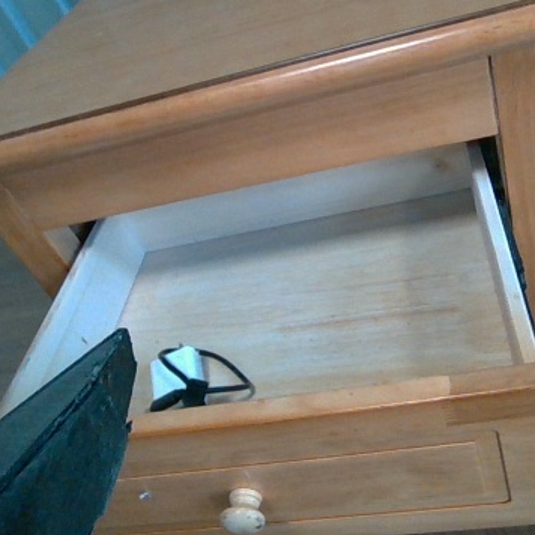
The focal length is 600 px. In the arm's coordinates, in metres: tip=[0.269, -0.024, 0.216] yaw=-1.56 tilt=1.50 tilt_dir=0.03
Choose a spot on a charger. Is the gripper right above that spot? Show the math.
Charger: at (181, 374)
Where the gripper would land: below the picture
Error right in the picture ~ -0.178 m
Error up in the picture ~ 0.209 m
Picture right, in the arm's axes = (cos(yaw), sin(yaw)) = (cos(-1.56), sin(-1.56)) = (0.011, -1.000)
Picture up, in the arm's axes = (-sin(yaw), cos(yaw)) = (1.000, 0.011)
Move = error right * picture right + error up * picture up = -0.178 * (0.011, -1.000) + 0.209 * (1.000, 0.011) = (0.207, 0.180) m
New position = tip + move = (0.269, -0.024) + (0.207, 0.180) = (0.476, 0.156) m
Length of the move = sqrt(0.207**2 + 0.180**2) = 0.274 m
Lined up (within 0.02 m)? 0.274 >= 0.02, so no
